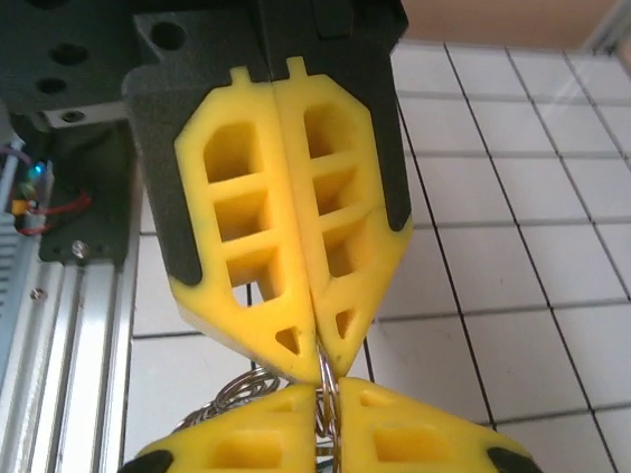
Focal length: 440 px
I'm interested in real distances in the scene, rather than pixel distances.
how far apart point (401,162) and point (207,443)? Around 6.5 cm
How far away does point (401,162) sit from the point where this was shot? Around 9.4 cm
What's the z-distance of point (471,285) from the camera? Around 44.3 cm
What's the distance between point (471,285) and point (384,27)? Around 36.6 cm
